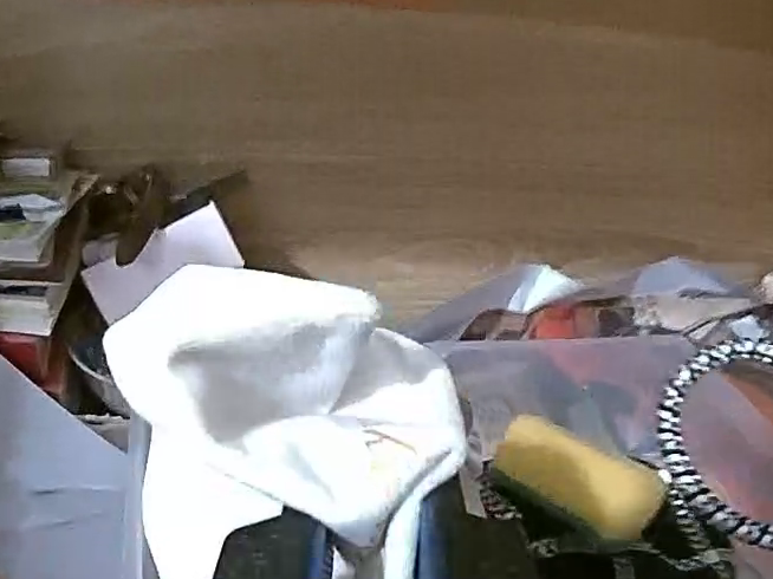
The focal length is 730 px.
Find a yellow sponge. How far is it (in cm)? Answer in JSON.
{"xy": [571, 474], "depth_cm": 25.1}
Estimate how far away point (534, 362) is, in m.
0.326
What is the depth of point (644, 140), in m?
0.437
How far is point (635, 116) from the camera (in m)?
0.427
